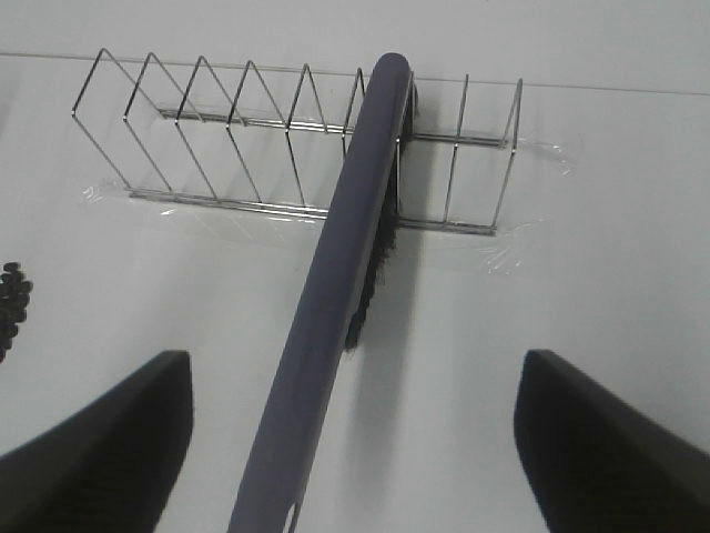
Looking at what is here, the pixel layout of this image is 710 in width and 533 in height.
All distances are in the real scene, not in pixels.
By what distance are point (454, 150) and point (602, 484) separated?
387 millimetres

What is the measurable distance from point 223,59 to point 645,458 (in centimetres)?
50.6

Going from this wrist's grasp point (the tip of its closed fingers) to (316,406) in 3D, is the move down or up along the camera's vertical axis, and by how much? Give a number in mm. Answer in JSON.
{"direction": "down", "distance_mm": 45}

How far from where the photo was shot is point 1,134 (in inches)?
19.53

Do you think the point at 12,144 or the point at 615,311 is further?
the point at 12,144

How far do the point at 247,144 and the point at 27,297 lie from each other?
0.21 meters

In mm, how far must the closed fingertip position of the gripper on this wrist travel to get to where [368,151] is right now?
248

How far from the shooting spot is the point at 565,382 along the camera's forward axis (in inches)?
4.00

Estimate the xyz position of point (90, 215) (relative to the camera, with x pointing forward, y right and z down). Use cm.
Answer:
(45.9, -21.7, -2.6)

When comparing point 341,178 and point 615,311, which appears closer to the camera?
point 341,178

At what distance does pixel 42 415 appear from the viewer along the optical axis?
0.40 meters

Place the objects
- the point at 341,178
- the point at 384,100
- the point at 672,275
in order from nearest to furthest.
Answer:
the point at 341,178 < the point at 384,100 < the point at 672,275

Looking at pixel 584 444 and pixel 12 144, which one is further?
pixel 12 144

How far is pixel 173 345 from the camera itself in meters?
0.41

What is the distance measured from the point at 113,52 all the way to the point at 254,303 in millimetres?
289

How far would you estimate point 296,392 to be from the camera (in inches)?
10.46

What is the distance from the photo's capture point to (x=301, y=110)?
19.15 inches

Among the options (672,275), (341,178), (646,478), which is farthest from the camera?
(672,275)

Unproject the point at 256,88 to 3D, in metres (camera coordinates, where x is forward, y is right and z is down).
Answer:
(0.499, -0.088, -0.142)

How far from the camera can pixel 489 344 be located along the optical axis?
0.40 meters

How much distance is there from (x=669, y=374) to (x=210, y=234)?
0.35 metres

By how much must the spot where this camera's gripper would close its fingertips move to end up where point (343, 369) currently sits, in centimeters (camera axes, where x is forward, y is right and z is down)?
(27.6, -0.9, 5.6)

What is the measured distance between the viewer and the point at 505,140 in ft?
1.51

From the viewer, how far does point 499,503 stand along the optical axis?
357mm

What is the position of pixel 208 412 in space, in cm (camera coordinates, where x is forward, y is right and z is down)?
(39.2, -10.3, 11.6)

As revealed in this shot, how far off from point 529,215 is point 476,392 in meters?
0.14

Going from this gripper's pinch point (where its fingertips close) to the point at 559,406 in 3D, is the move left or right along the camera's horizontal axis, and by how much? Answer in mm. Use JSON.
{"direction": "right", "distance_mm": 37}
